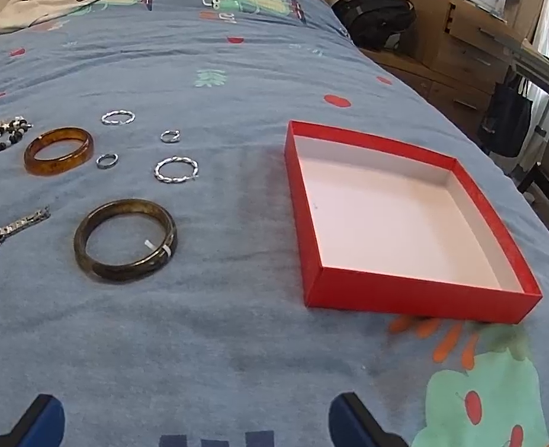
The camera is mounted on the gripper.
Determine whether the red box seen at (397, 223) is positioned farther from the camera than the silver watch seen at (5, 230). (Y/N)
Y

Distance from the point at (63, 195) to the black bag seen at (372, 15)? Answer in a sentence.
From the black bag seen at (372, 15) to the point at (63, 195) it is 165.0 centimeters.

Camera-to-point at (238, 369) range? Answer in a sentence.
Looking through the camera, the point at (238, 369) is about 19.4 centimeters away.

